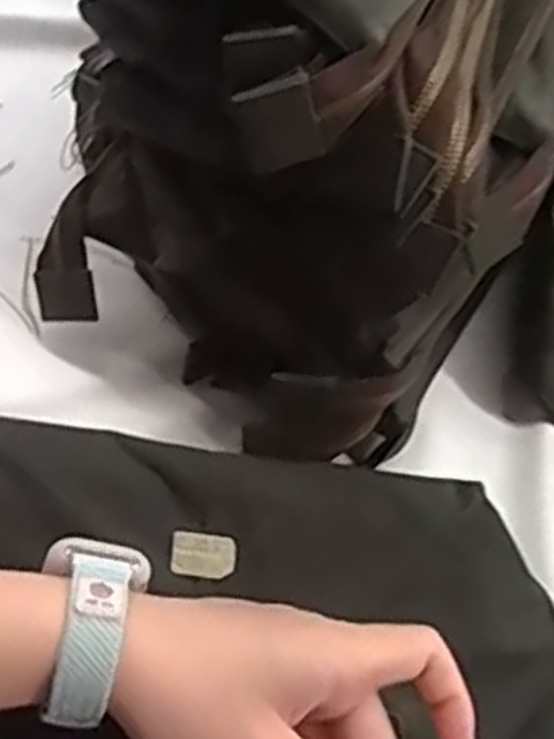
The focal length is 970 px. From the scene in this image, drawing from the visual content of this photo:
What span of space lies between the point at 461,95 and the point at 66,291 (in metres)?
0.211

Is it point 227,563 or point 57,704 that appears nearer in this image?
point 57,704

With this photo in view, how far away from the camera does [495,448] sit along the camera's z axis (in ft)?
1.653

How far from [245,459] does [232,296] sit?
0.074 m

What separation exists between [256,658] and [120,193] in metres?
0.227

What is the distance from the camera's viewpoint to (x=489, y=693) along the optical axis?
16.72 inches

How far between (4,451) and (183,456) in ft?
0.265

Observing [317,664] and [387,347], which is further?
[387,347]

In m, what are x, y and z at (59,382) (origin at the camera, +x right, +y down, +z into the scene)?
(-0.112, 0.006, 0.487)

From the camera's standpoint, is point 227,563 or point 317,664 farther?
point 227,563

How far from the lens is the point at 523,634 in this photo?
434 millimetres

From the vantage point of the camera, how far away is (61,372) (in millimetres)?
491

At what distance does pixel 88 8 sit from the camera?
0.431m

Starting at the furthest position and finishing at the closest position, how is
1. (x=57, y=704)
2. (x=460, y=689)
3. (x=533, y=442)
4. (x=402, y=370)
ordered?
(x=533, y=442), (x=402, y=370), (x=460, y=689), (x=57, y=704)

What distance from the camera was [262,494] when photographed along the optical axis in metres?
0.440

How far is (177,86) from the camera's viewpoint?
1.300 ft

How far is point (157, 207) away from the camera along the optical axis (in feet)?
1.472

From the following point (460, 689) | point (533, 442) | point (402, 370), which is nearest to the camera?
point (460, 689)

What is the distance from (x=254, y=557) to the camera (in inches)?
17.16

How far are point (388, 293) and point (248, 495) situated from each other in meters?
0.111

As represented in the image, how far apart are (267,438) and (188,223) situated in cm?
10.4

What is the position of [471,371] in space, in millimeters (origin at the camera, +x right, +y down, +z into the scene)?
(108, 0, 571)

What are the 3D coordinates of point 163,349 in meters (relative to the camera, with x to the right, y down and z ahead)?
(-0.060, -0.011, 0.502)
